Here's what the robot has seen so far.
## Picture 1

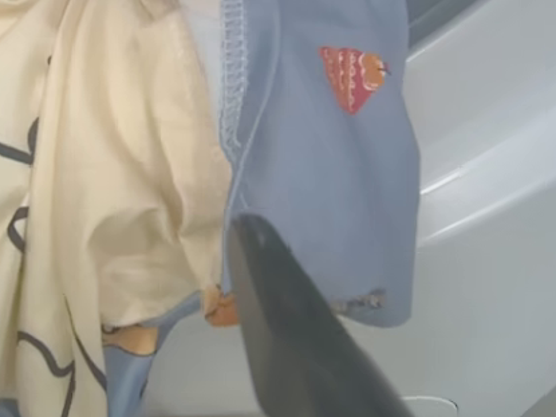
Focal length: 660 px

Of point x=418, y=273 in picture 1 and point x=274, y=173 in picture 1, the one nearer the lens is point x=274, y=173 in picture 1.
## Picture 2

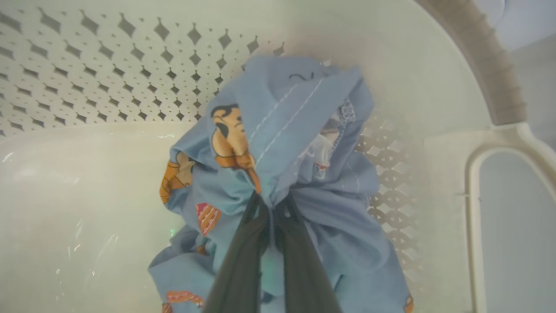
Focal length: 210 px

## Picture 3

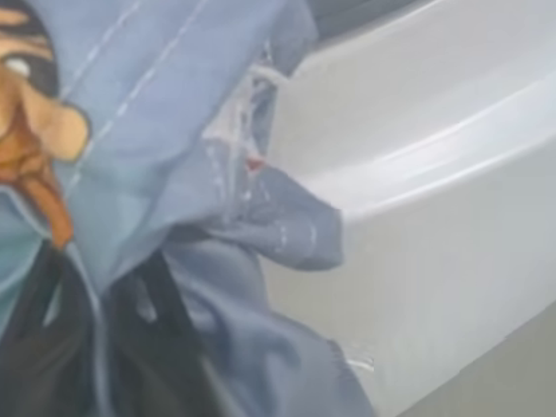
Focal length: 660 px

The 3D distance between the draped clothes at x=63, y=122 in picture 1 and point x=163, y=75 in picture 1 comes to 3 centimetres.
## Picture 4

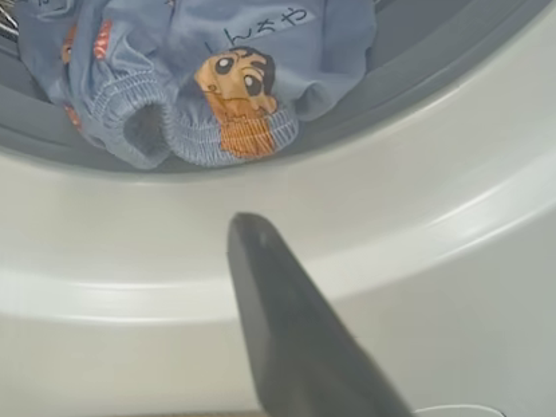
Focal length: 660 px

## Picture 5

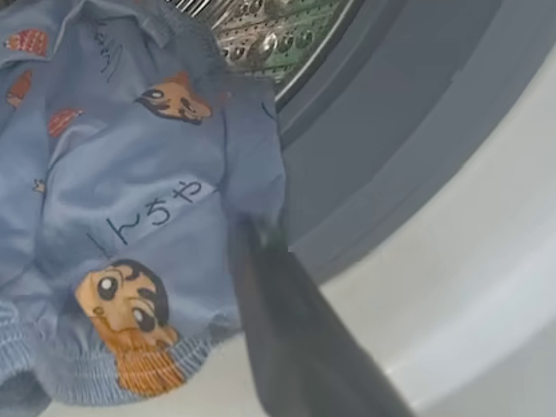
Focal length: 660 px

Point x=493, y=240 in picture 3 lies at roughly 34 centimetres from the camera.
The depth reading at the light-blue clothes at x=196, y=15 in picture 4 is 26 centimetres.
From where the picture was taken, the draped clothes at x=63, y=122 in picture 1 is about 17 centimetres away.
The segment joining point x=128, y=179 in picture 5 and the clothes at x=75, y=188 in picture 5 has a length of 2 centimetres.
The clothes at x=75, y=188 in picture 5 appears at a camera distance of 21 centimetres.
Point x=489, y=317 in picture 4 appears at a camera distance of 38 centimetres.
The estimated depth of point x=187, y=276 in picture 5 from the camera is 19 centimetres.
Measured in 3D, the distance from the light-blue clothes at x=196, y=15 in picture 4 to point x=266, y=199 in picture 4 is 9 centimetres.
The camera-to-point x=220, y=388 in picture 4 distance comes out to 38 centimetres.
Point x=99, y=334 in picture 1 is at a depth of 19 centimetres.
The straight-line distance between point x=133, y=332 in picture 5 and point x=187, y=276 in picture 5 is 2 centimetres.
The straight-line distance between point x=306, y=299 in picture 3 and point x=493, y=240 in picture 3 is 9 centimetres.
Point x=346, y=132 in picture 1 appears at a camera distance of 18 centimetres.
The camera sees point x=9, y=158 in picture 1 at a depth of 17 centimetres.
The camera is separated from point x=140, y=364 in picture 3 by 8 centimetres.
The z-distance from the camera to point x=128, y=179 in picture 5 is 22 centimetres.
